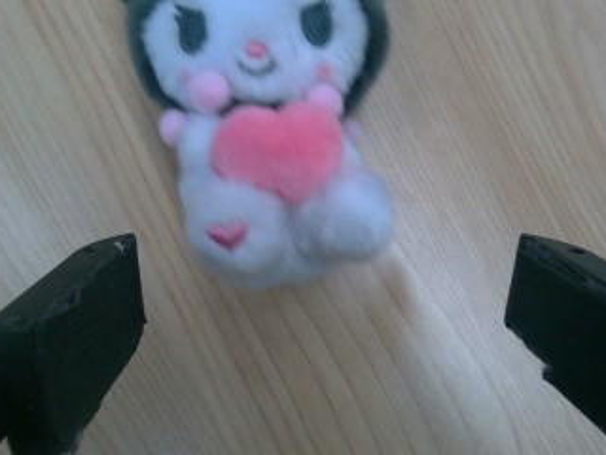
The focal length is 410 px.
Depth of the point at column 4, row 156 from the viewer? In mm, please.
140
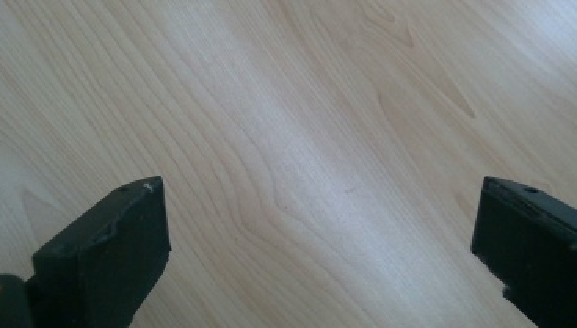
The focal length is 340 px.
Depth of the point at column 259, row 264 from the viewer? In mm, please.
217
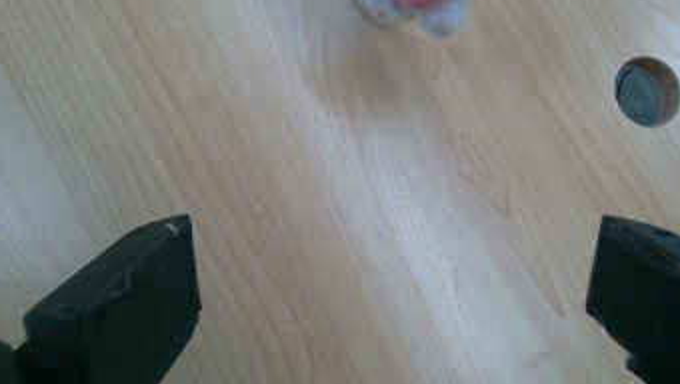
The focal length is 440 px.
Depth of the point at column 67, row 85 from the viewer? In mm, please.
260
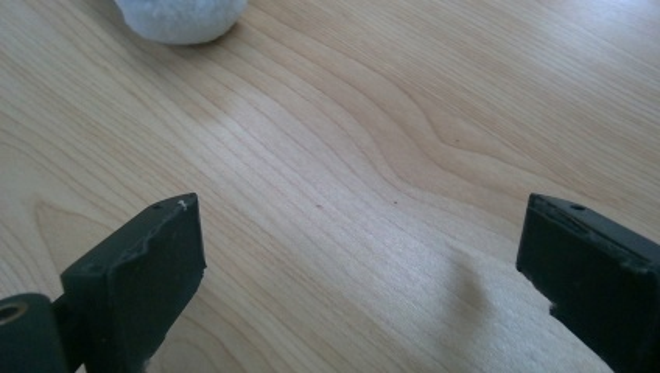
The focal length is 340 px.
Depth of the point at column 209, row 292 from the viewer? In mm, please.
114
